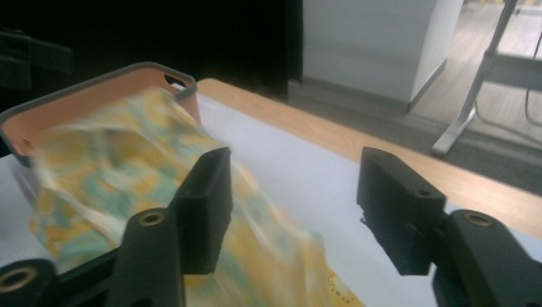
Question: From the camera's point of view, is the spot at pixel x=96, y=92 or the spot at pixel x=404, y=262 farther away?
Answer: spot at pixel x=96, y=92

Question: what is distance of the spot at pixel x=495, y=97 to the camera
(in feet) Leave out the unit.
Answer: 5.4

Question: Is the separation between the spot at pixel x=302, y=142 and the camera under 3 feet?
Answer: yes

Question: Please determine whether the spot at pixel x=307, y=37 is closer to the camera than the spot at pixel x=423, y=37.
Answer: no

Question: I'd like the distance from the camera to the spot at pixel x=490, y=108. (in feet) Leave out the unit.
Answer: 5.1

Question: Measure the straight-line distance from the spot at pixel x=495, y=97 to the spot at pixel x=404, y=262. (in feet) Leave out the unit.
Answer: 6.8

